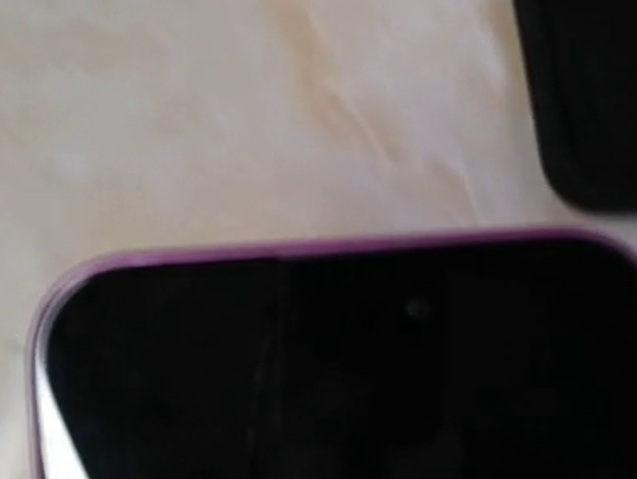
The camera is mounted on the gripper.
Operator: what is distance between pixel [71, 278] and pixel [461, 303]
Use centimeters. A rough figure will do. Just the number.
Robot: 11
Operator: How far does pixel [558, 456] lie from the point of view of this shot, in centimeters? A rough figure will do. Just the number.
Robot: 9
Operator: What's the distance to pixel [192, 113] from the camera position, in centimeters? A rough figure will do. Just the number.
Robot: 19
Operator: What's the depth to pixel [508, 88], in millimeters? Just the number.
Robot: 199
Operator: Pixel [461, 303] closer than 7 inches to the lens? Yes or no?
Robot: yes
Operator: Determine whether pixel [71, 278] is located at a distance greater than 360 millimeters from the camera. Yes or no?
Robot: no
